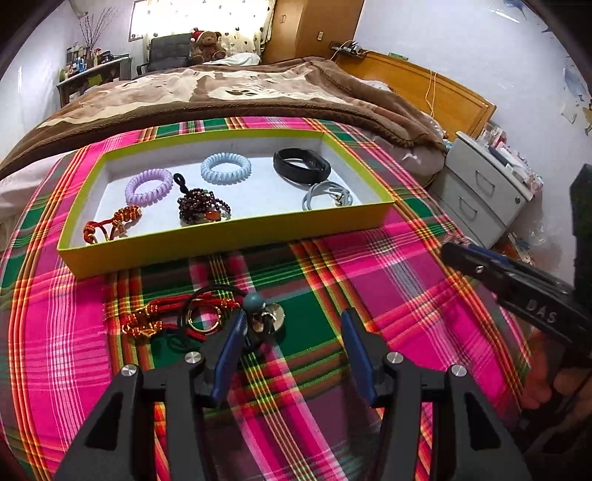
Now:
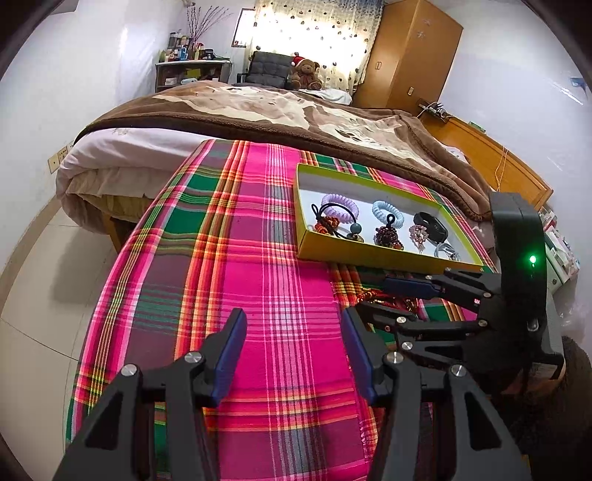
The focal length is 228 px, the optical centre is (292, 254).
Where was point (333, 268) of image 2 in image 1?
[111, 281]
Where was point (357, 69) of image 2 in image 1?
[262, 28]
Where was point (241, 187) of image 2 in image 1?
[59, 207]
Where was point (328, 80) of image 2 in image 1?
[233, 46]
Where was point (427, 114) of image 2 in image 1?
[341, 55]
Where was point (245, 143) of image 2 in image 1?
[87, 148]
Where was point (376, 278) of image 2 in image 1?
[168, 279]
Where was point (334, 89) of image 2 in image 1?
[240, 53]
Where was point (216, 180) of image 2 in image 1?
[43, 209]
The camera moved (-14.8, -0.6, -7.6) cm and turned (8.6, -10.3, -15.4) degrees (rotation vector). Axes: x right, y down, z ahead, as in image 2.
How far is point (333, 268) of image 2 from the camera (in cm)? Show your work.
Match in image 1: (111, 281)
Lens distortion: too large to triangulate
Depth by eye: about 21.8 cm
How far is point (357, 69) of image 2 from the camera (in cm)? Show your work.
Match in image 1: (262, 28)
Lens distortion: too large to triangulate
Depth by eye: about 185.2 cm
